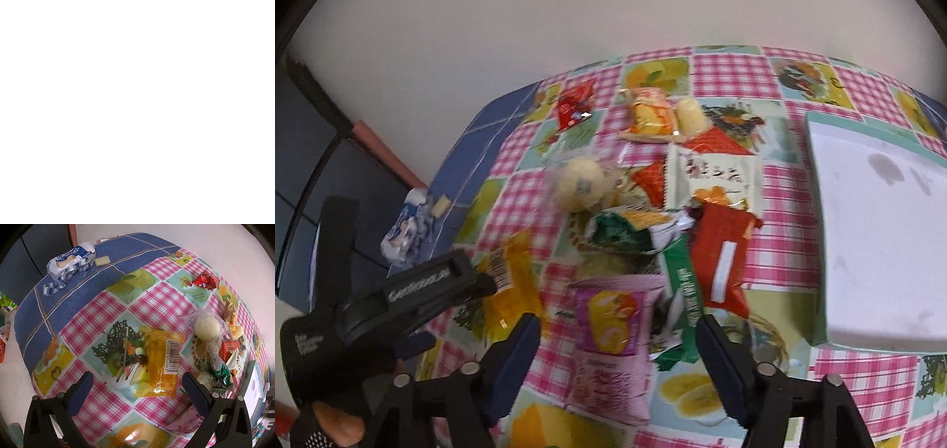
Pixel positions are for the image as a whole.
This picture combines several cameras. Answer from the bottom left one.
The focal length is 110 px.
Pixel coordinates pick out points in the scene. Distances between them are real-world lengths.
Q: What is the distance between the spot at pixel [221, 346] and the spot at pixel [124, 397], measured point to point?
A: Approximately 8.9 inches.
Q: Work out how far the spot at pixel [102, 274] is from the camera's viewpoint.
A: Roughly 8.1 inches.
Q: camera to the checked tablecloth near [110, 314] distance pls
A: Estimated at 7.1 inches.
